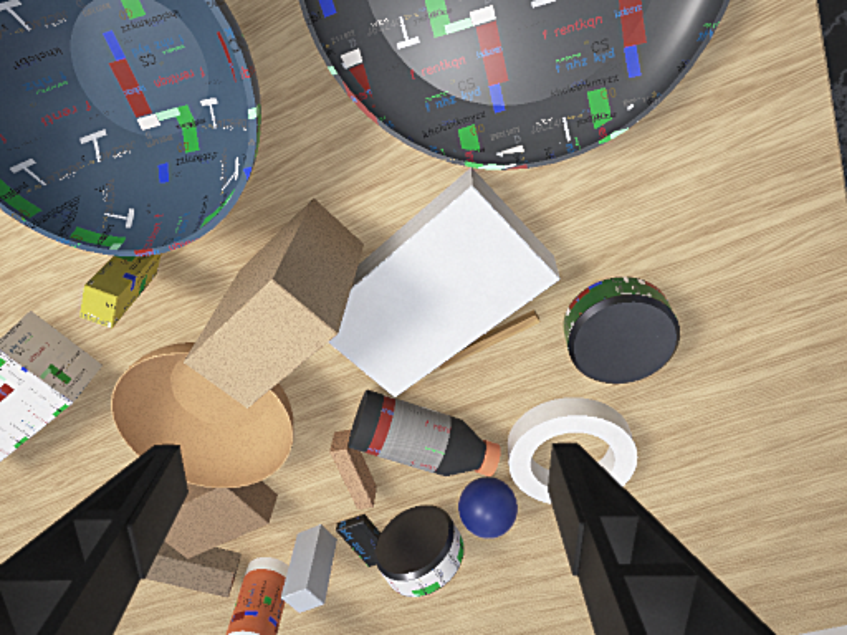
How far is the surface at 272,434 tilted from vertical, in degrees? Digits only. 44
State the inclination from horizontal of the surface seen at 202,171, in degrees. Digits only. 49
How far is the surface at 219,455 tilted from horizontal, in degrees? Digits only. 52
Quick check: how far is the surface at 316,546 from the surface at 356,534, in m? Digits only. 0.042
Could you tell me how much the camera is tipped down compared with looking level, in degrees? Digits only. 57
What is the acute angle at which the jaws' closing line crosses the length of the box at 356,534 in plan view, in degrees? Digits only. 62
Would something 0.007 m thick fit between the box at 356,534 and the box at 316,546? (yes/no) yes
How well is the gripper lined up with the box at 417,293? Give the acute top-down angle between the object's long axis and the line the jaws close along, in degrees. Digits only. 44
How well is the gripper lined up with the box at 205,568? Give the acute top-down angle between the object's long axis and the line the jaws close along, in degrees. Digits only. 18
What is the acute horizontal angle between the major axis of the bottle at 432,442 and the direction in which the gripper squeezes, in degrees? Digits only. 20
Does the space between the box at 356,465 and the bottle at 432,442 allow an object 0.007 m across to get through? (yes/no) yes
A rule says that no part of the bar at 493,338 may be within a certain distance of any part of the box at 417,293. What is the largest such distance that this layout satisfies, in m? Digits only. 0.012
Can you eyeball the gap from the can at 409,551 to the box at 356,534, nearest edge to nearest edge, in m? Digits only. 0.019
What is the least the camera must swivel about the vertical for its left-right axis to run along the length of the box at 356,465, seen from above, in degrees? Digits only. 75
